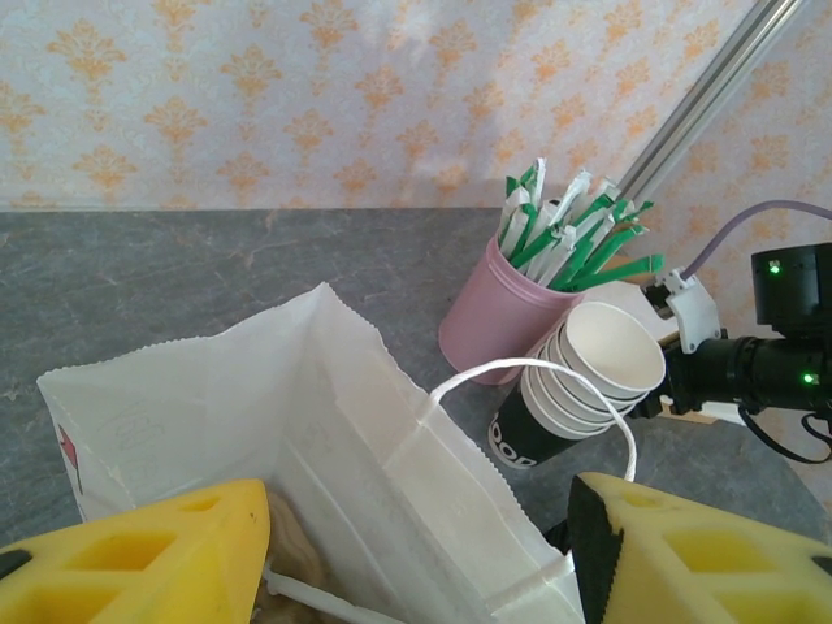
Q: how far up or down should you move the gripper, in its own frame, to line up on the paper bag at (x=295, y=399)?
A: 4.1 inches down
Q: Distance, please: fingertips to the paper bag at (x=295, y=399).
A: 8.5 inches
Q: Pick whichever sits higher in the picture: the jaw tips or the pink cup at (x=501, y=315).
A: the pink cup at (x=501, y=315)
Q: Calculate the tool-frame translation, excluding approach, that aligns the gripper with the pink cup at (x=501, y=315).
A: 3.2 inches right / 5.6 inches down
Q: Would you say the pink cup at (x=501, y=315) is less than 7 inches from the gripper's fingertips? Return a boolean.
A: false
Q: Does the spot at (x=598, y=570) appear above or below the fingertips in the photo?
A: below
